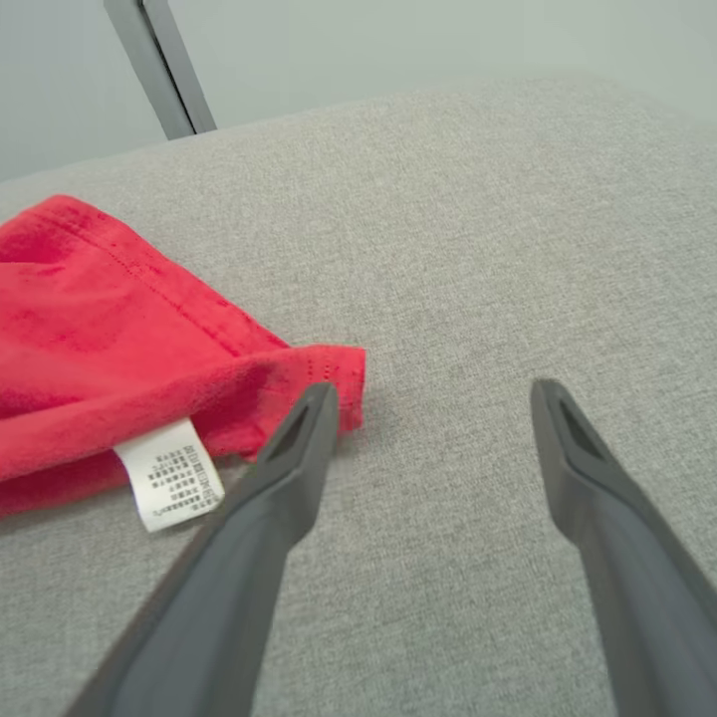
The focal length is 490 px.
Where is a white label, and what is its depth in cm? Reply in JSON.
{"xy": [170, 469], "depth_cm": 15.9}
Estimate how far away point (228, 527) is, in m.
0.069
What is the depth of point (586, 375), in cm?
18.5
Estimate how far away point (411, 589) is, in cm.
14.6
